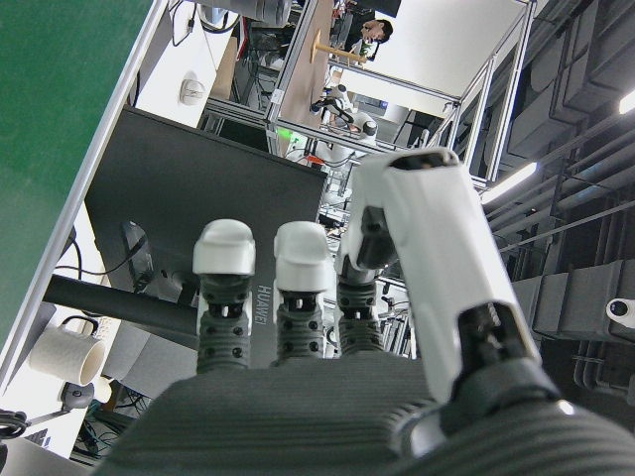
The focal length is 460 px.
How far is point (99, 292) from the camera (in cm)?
63.3
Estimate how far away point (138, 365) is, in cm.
166.1
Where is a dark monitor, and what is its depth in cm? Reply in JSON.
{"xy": [169, 178], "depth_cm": 54.6}
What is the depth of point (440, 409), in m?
0.090
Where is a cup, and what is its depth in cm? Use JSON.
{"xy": [71, 356], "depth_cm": 78.6}
